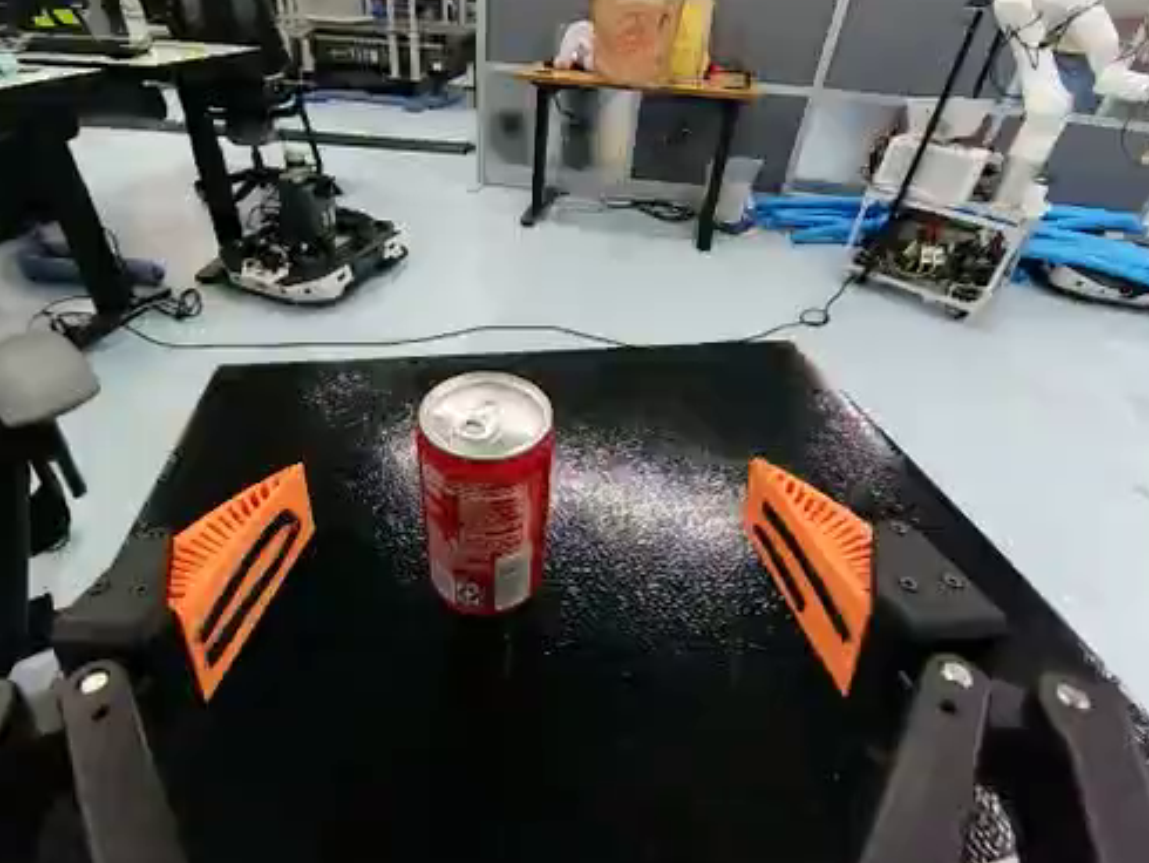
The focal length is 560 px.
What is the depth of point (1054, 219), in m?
2.719
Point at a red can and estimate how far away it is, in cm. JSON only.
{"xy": [488, 531], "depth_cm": 22.8}
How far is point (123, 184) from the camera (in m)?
3.112
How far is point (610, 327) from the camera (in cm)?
207.5
